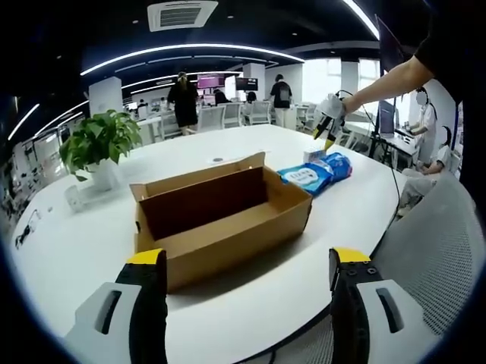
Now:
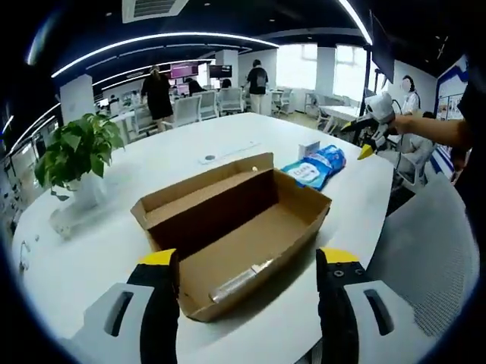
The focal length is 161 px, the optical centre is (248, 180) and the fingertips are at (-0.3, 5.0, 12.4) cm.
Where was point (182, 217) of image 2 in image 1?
[170, 196]
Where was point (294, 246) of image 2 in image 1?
[265, 236]
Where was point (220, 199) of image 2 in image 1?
[210, 188]
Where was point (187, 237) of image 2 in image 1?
[175, 218]
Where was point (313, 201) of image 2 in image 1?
[293, 196]
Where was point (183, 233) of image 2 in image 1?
[172, 213]
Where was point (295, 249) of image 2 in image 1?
[267, 239]
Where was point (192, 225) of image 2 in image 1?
[179, 206]
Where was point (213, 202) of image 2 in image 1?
[203, 189]
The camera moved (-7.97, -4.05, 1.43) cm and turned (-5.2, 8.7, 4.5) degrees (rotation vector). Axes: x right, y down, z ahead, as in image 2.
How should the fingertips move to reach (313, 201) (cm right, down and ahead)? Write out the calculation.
Same point in image 1: (293, 196)
Lens distortion: small
With the camera's turn undone = (293, 196) rotated by (5.2, -8.7, -4.5) degrees = (268, 179)
Shift in x = 268 − 313 = -45 px
Pixels from centre = 268 − 248 = 20 px
Depth = (focal length × move right − pixels from centre × move ahead) / shift = (161 × (-7.97) − 20 × 1.43) / (-45) = (-1283.17 − 28.6) / (-45) = -1311.77 / (-45) = 29.2 cm
Right of the camera ≈ 12.4 cm
Down from the camera ≈ 4.1 cm
From the fingertips = (right, down, depth) − fingertips = (12.4, 4.1, 29.2) − (-0.3, 5.0, 12.4) = (12.7, -0.9, 16.8) cm
Between the fingers? no
